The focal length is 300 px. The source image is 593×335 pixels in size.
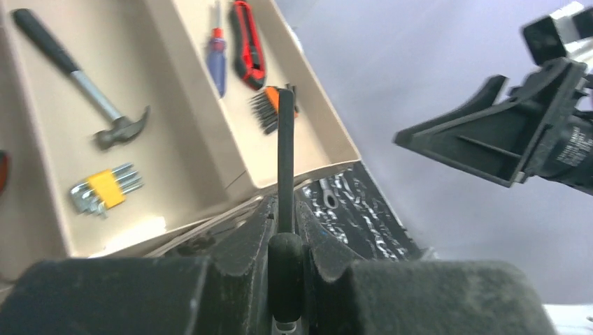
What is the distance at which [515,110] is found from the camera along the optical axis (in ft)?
0.757

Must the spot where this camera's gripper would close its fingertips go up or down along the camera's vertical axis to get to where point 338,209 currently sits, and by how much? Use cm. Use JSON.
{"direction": "down", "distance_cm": 6.7}

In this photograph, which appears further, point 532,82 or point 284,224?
point 532,82

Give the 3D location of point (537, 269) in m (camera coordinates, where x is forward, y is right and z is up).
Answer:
(0.673, 0.556, -0.224)

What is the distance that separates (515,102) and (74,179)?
371mm

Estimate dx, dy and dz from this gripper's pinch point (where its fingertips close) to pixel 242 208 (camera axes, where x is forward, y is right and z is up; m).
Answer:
(0.127, -0.042, -0.017)

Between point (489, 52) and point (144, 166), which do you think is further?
point (489, 52)

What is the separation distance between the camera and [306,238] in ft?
0.309

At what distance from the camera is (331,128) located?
0.383 meters

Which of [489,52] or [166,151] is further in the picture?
[489,52]

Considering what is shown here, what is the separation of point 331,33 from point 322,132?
0.571 m

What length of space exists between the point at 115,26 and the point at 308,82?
244 mm

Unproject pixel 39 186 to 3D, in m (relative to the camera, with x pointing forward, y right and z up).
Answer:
(0.244, -0.206, -0.013)

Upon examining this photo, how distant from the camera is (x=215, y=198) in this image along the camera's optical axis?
32.1cm

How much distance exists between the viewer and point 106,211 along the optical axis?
0.269 metres

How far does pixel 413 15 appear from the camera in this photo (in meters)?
0.705

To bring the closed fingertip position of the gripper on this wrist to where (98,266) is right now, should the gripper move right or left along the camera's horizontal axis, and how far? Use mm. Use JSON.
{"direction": "left", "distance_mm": 19}

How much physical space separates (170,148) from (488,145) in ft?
0.998

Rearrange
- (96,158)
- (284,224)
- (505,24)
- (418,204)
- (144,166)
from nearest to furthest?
1. (284,224)
2. (96,158)
3. (144,166)
4. (505,24)
5. (418,204)

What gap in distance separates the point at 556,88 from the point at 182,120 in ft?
1.093

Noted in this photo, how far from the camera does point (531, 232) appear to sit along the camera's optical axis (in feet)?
2.170

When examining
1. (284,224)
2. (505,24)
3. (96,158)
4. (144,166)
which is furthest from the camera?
(505,24)

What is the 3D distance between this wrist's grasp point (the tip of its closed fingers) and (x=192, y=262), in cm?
11.7

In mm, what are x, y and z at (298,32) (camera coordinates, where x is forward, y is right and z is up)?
(912, 22, 419)

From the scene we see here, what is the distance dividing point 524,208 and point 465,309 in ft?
2.641

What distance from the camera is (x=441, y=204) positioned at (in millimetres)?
769

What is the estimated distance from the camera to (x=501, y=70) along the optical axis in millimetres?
627
